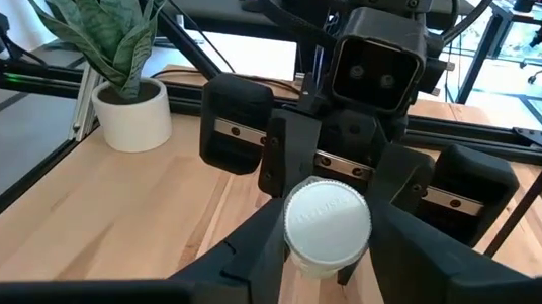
The camera depth at the white cap at pixel (327, 223) is 4 inches.
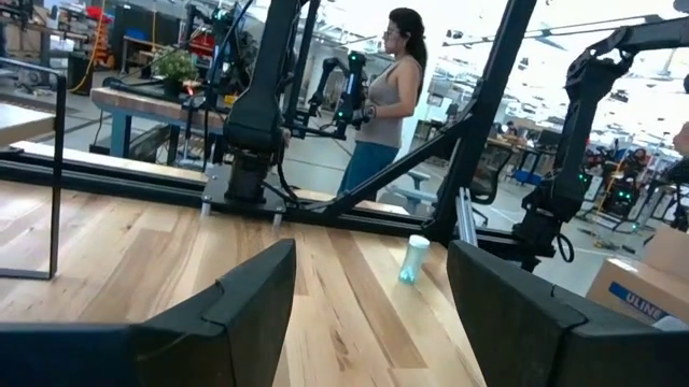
The camera depth at the point at (184, 90) is 65 inches.
